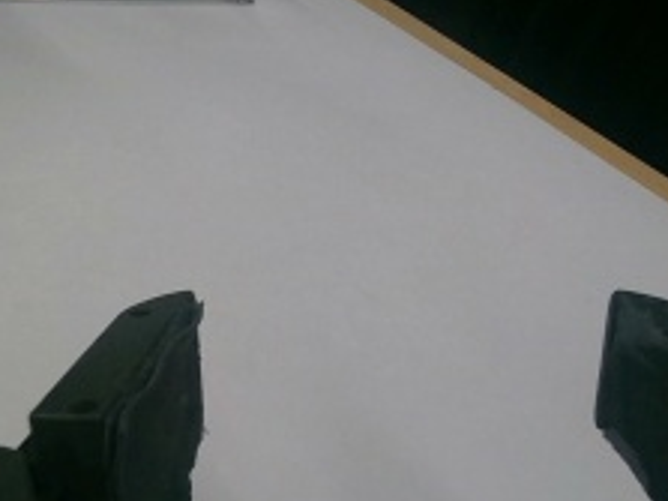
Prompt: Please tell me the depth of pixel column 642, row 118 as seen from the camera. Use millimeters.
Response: 1696 millimeters

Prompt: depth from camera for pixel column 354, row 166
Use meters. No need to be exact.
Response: 0.32 meters

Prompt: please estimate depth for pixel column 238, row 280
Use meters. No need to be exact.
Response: 0.23 meters

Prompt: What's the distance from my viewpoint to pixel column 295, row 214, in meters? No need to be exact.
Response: 0.27 meters

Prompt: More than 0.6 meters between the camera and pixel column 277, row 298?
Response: No

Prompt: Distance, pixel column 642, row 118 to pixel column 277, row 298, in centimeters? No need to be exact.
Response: 172 centimeters

